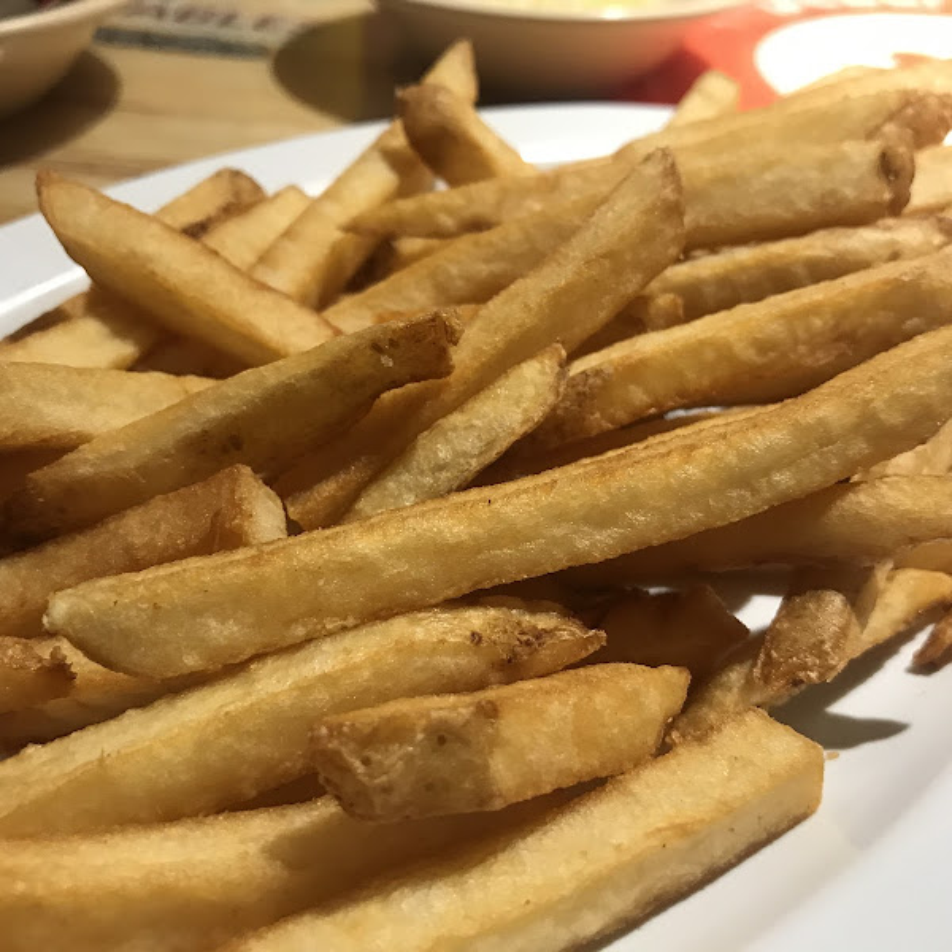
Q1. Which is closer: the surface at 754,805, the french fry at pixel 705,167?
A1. surface at 754,805

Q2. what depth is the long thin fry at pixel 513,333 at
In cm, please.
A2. 21.1

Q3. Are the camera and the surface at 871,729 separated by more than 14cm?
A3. Yep

